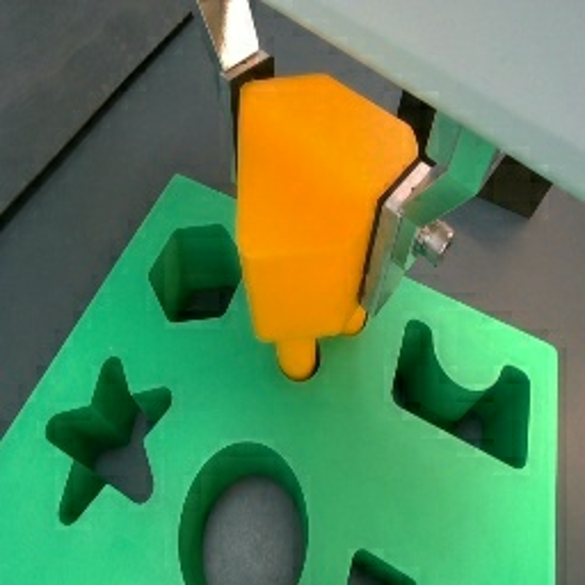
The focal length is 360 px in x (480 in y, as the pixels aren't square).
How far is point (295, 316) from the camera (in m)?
0.121
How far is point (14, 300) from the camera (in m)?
0.248
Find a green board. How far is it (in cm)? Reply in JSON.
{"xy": [371, 451], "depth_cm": 15.8}
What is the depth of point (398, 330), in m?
0.183
